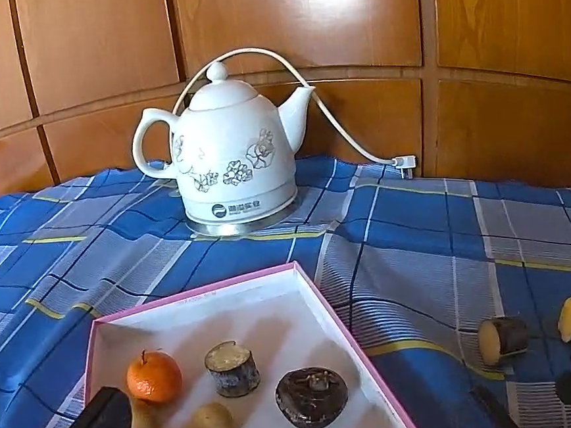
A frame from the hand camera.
1. Once the picture is rotated 180 degrees, which would have the larger top-origin y pixel value, the dark round fruit at (310, 397) or the white kettle? Format: JSON
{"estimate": "the white kettle"}
2. Reading the photo row by row from the top, which of the white kettle or the dark round fruit at (310, 397) would you reach first? Format: JSON
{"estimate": "the white kettle"}
